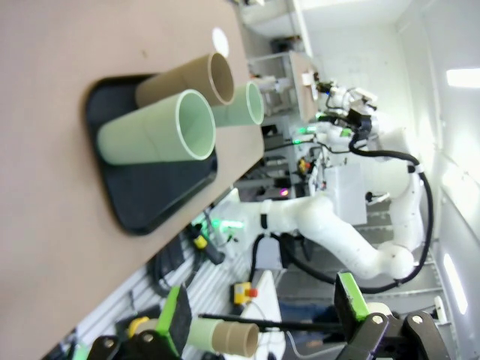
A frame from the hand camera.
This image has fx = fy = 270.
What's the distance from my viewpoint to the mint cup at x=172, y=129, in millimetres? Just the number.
291

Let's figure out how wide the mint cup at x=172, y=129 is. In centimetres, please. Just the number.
7.4

